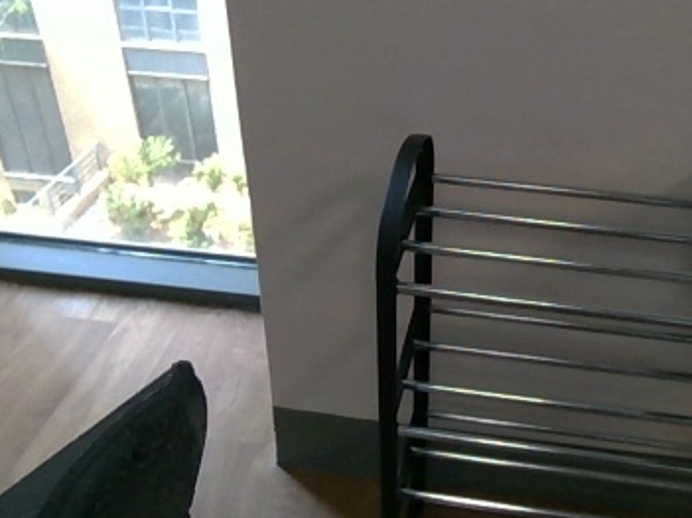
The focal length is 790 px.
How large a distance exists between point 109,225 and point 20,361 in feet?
0.908

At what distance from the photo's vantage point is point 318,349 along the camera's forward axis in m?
0.860

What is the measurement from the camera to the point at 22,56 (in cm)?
131.2

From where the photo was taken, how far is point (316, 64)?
0.678 m

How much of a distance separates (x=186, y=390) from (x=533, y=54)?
0.582 metres

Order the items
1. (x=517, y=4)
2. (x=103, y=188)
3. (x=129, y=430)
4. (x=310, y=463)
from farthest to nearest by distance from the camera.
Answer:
(x=103, y=188) → (x=310, y=463) → (x=517, y=4) → (x=129, y=430)

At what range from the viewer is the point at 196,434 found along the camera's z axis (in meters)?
0.104

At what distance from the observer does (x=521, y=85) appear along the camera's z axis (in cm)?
63.7

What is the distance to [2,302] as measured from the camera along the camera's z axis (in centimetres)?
147.7

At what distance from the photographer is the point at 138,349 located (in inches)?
52.33

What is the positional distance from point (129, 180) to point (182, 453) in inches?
53.35

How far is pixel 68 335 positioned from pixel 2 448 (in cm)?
24.5

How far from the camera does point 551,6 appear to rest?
1.969ft

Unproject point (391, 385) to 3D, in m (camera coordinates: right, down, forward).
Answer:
(0.037, 0.100, 0.630)

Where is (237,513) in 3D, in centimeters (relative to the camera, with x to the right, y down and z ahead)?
(-13.1, 31.5, 101.4)

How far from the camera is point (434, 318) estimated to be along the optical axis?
2.636 ft

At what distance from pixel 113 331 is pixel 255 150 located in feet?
2.420

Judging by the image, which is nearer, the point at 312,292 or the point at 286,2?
the point at 286,2

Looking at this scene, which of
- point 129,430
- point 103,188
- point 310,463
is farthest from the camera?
point 103,188

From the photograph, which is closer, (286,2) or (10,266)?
(286,2)

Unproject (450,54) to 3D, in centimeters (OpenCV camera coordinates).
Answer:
(8.7, -17.0, 64.2)

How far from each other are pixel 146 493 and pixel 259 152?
26.29 inches

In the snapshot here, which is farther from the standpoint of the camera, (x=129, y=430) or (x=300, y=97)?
(x=300, y=97)
